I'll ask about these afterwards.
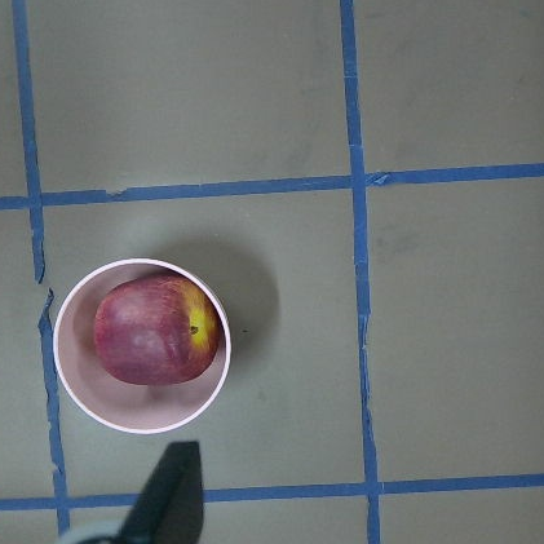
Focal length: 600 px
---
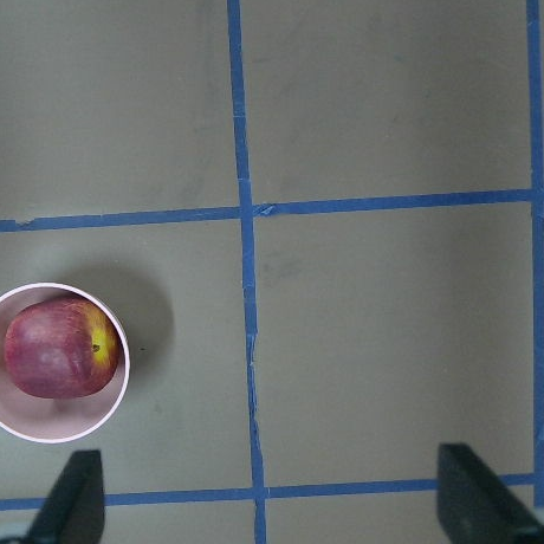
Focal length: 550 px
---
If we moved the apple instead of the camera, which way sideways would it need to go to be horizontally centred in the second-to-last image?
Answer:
right
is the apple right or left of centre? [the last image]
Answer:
left
